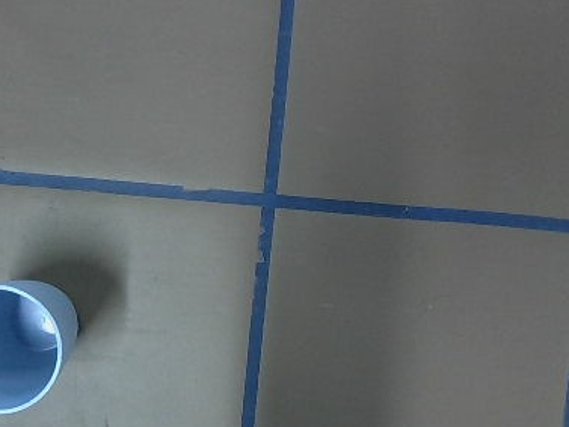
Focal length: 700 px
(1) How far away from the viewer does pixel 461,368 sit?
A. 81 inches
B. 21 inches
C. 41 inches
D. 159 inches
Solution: B
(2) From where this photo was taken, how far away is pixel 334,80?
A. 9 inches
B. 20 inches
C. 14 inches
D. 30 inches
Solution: B
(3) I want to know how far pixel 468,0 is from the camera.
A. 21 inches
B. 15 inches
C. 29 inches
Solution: A
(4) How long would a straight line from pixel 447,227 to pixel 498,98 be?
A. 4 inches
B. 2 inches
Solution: A
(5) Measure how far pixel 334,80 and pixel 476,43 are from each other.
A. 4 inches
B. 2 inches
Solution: A
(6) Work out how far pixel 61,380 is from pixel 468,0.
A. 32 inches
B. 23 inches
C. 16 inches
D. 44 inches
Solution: C
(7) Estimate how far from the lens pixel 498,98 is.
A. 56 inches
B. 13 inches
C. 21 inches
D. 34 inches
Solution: C
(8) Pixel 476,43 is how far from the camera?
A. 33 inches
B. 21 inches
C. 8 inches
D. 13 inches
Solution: B
